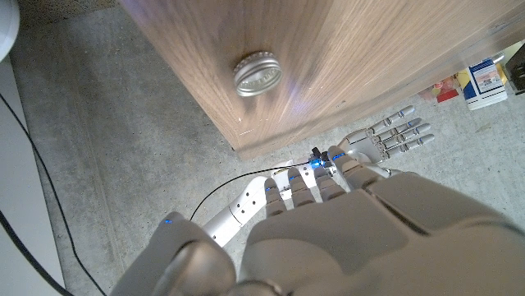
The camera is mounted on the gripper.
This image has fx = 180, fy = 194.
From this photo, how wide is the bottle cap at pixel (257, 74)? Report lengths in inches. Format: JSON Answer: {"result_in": 1.3}
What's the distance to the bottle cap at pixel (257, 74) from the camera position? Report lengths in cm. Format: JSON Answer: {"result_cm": 12.9}
